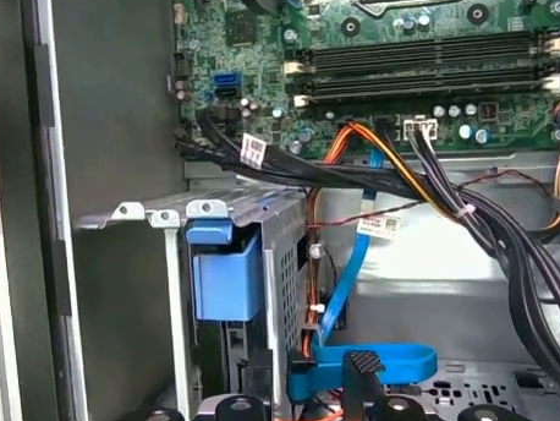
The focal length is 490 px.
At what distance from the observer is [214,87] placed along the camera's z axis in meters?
0.327

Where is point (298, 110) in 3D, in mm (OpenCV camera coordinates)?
(12, -65, 315)

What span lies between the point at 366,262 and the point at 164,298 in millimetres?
138

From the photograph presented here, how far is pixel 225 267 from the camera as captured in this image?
19.1cm

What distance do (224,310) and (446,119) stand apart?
0.183 m

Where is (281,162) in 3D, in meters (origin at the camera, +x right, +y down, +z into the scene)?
(0.001, -0.025, 0.252)

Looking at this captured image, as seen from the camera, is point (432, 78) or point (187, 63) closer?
point (432, 78)

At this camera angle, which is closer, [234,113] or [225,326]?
[225,326]

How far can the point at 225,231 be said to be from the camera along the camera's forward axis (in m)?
0.183

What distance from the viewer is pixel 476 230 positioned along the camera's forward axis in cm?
24.2

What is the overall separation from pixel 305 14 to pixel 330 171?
0.121 meters

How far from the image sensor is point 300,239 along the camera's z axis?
255 millimetres

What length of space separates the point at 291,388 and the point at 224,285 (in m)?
0.062

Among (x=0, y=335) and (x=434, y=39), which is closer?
(x=434, y=39)

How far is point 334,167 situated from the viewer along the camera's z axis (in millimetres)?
261

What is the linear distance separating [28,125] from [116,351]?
0.130m

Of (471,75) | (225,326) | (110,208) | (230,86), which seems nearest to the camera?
(225,326)

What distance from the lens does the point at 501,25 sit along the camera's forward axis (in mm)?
279

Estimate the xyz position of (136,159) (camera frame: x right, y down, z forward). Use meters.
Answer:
(-0.082, -0.029, 0.276)

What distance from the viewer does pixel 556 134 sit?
280 mm

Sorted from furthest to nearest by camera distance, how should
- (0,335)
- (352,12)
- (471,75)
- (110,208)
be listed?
(0,335), (352,12), (471,75), (110,208)

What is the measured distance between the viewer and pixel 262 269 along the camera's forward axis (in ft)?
0.665

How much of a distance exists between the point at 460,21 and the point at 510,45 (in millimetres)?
33
